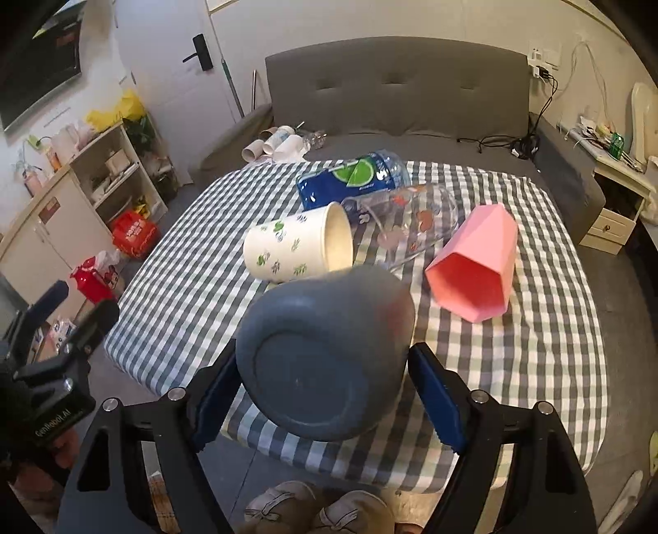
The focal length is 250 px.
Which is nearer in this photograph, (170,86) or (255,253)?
(255,253)

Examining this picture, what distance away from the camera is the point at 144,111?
1.185 metres

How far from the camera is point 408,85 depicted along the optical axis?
76.4cm

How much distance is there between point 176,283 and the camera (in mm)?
272

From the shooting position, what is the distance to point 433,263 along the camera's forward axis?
178 mm

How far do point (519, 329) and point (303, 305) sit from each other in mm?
186

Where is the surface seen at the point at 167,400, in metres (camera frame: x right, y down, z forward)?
(-0.053, 0.041, 0.063)

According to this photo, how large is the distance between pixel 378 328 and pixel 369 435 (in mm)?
107

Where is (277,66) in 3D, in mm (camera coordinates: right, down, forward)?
(-237, -967, 857)

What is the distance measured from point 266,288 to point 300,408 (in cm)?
16.8

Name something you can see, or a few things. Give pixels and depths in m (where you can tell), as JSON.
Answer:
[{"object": "pink faceted cup", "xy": [477, 263], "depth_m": 0.145}, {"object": "blue bottle", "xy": [349, 180], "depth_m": 0.226}, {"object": "checked table", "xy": [534, 349], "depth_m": 0.150}, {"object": "grey-blue cup", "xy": [325, 349], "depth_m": 0.078}, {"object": "clear glass", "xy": [411, 217]}]

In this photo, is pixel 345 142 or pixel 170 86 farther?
pixel 170 86

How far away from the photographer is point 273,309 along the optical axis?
0.270 feet

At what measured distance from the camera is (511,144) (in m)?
0.724

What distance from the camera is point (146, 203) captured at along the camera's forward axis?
4.912 ft

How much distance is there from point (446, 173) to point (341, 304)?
0.319 meters

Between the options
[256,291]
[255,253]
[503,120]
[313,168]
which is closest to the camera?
[255,253]

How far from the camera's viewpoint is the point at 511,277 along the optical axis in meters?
0.158
